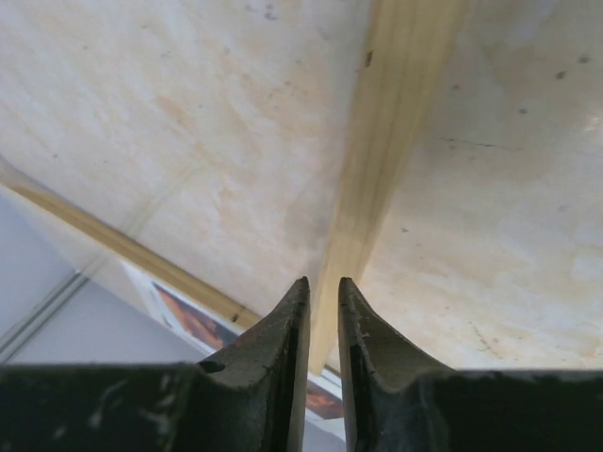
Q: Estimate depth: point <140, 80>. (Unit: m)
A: 0.190 m
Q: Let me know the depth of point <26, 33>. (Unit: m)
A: 0.215 m
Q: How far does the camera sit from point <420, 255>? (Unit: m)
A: 0.170 m
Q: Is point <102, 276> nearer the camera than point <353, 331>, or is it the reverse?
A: Point <353, 331>
